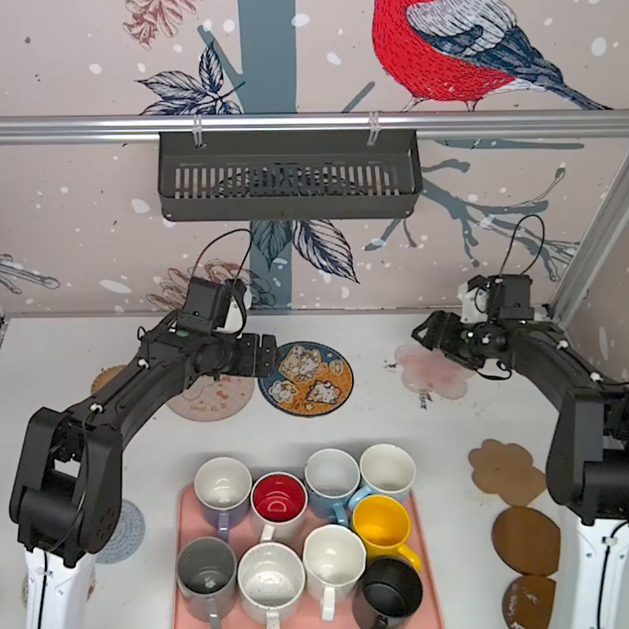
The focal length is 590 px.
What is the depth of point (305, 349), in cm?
117.4
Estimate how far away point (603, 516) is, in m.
0.627
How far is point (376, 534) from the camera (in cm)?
90.0
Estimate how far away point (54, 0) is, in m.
0.838
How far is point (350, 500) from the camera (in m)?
0.864
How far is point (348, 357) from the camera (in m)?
1.160
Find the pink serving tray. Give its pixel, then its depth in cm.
(359, 582), 78.0 cm
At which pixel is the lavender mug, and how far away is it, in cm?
(223, 486), 94.7 cm
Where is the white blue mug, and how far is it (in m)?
(387, 470), 0.926 m
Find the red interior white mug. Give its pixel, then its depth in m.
(278, 501), 0.938 m
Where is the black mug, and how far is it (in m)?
(390, 591), 0.857 m
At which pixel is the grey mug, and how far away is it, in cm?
(206, 568), 86.2 cm
